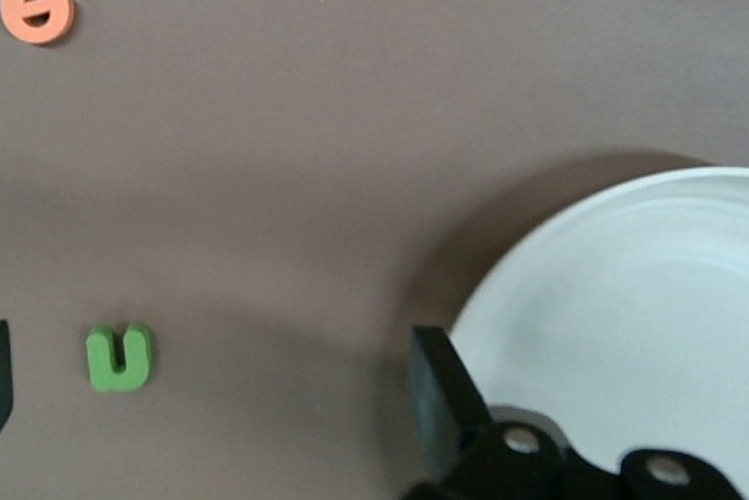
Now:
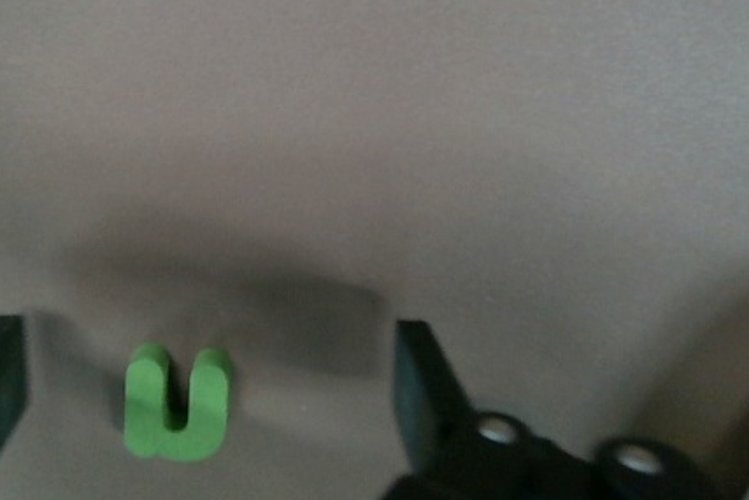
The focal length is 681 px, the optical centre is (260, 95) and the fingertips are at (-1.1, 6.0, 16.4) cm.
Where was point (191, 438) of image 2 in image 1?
[130, 376]
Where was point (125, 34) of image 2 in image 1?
[58, 148]
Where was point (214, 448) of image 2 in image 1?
[144, 380]
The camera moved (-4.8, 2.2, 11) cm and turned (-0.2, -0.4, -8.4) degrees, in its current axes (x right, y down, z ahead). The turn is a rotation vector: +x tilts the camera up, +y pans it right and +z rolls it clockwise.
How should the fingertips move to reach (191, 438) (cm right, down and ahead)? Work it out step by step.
Same point in image 1: (130, 376)
Lens distortion: small
Without the rotation = (130, 376) rotated by (0.2, 0.4, 8.4) degrees = (96, 351)
Shift in x = 96 - 191 = -95 px
Pixels from centre = 96 - 260 = -164 px
Depth = (focal length * move right - pixels from centre * move ahead) / shift = (681 * (-4.8) - (-164) * 11) / (-95) = (-3268.8 - (-1804)) / (-95) = -1464.8 / (-95) = 15.4 cm
Right of the camera = (x - centre x) * depth / focal length = (191 - 260) * 15.4 / 681 = -1.6 cm
Down from the camera = (y - centre y) * depth / focal length = (438 - 95) * 15.4 / 681 = 7.8 cm
From the fingertips = (right, down, depth) - fingertips = (-1.6, 7.8, 15.4) - (-1.1, 6.0, 16.4) = (-0.5, 1.8, -1.0) cm
Would closing now pinch that exact spot? maybe
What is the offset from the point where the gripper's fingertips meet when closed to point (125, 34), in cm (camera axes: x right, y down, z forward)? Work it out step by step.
Same point in image 1: (58, 148)
Lens distortion: small
Without the rotation = (58, 148) rotated by (0.2, 0.4, 8.4) degrees = (58, 116)
Shift in y = 116 - 34 = 82 px
Pixels from centre = 116 - 95 = 21 px
Depth = (focal length * move down - pixels from centre * move ahead) / shift = (681 * 2.2 - 21 * 11) / 82 = (1498.2 - 231) / 82 = 1267.2 / 82 = 15.5 cm
Right of the camera = (x - centre x) * depth / focal length = (125 - 260) * 15.5 / 681 = -3.1 cm
Down from the camera = (y - centre y) * depth / focal length = (34 - 95) * 15.5 / 681 = -1.4 cm
From the fingertips = (right, down, depth) - fingertips = (-3.1, -1.4, 15.5) - (-1.1, 6.0, 16.4) = (-2.0, -7.4, -0.9) cm
Would closing now pinch that exact spot? no
